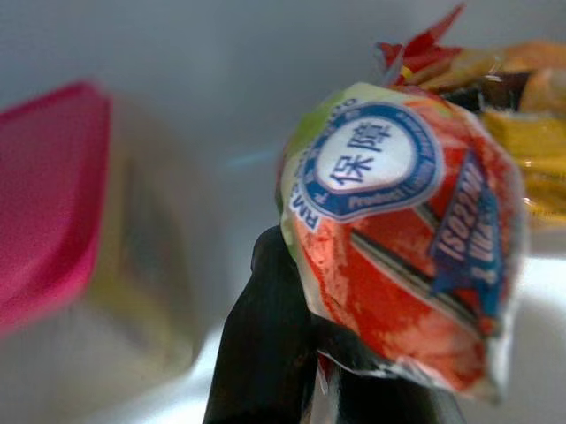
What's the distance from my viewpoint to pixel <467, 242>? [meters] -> About 0.060 meters.
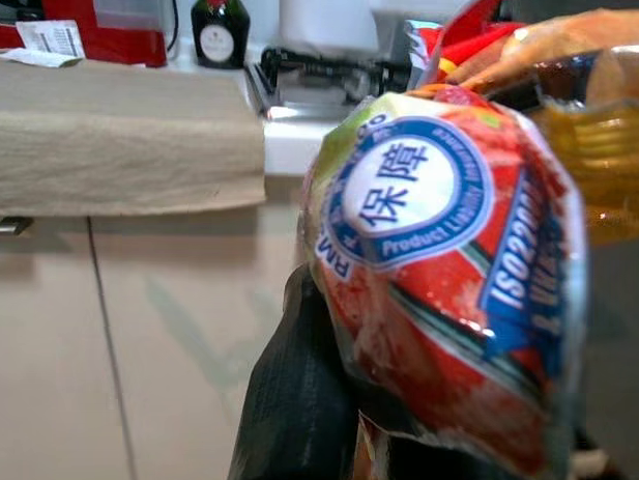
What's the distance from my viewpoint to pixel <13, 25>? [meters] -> About 0.555 meters.
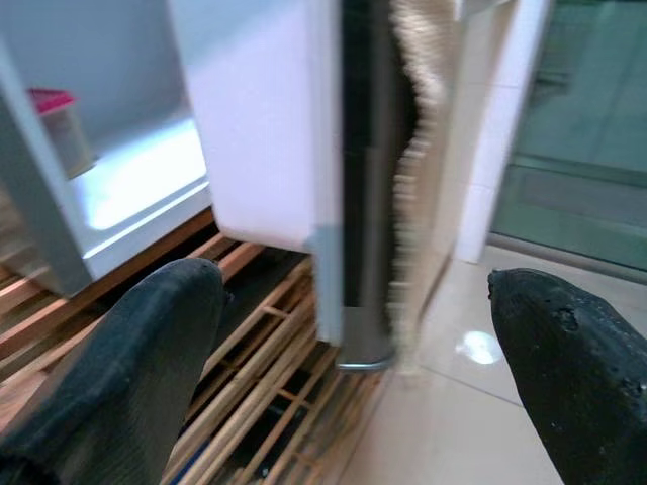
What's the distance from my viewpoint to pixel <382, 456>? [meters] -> About 0.834 meters.
